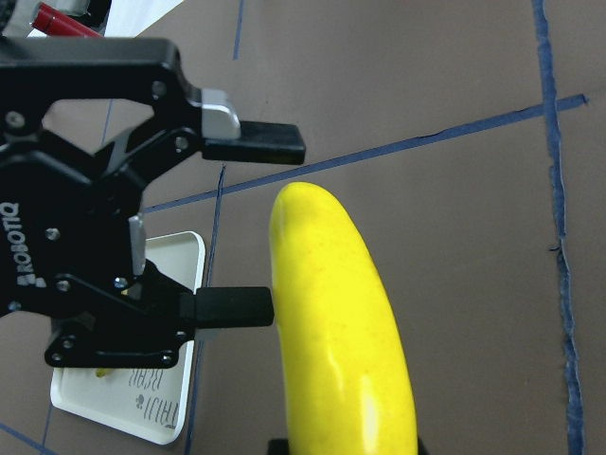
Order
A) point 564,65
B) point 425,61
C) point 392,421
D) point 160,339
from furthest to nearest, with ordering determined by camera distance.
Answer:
1. point 425,61
2. point 564,65
3. point 160,339
4. point 392,421

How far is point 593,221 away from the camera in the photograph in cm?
30.2

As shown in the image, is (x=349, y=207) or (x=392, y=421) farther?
(x=349, y=207)

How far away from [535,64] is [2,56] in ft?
1.197

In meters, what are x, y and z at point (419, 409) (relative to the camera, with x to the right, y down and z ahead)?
(0.092, 0.146, 0.349)

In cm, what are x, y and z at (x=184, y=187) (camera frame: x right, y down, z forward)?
(-17.9, -5.8, 65.4)

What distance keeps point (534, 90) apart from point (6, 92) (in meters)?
0.356

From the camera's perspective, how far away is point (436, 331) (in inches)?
13.99

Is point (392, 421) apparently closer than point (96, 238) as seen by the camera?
Yes

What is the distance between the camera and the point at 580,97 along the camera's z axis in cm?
32.6

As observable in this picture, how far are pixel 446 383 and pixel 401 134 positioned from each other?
0.227 m

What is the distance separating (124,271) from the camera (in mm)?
178

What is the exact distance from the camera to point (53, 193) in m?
0.153

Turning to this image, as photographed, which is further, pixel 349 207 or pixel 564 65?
pixel 349 207

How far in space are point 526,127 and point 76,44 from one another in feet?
1.060

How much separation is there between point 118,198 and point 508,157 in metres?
0.303

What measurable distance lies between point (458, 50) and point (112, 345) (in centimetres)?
37.5

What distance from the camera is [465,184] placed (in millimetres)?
369

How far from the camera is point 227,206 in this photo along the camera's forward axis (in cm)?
57.5

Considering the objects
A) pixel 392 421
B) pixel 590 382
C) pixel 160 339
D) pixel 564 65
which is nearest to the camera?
pixel 392 421

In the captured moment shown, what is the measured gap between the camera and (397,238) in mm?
399

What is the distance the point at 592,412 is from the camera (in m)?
0.278

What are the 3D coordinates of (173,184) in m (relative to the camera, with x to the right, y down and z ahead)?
(-0.201, -0.064, 0.675)
